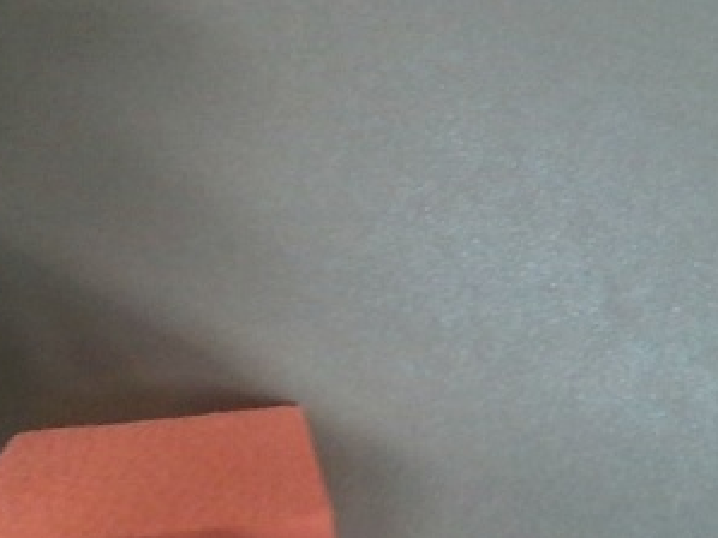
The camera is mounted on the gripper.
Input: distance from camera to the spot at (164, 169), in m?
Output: It's about 0.182 m away.
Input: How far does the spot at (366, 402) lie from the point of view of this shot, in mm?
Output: That's 194 mm.
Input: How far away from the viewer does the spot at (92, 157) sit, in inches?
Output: Close to 7.1 in.
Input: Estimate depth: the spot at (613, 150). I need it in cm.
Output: The depth is 19.4 cm.
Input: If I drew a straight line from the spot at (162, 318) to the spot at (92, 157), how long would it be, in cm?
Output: About 3.5 cm apart.
